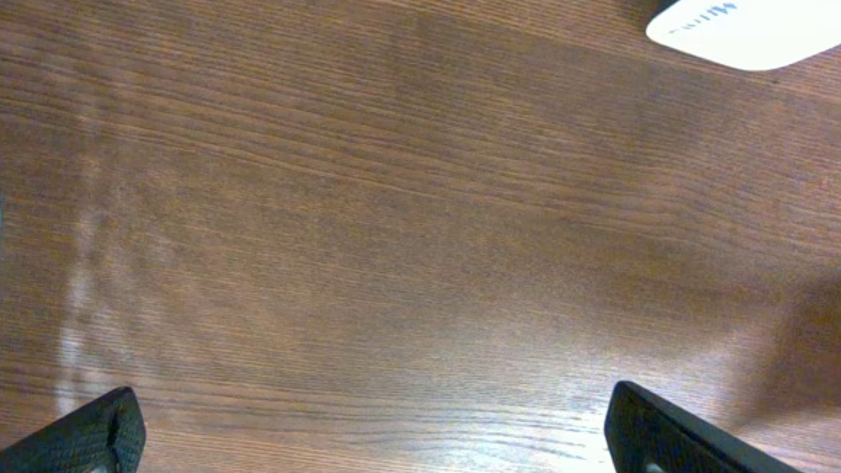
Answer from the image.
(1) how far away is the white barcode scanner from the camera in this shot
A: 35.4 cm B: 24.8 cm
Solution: B
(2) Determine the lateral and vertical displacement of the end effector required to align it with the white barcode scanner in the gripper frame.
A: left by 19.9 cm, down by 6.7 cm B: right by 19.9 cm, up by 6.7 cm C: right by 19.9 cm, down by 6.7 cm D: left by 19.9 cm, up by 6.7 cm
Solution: B
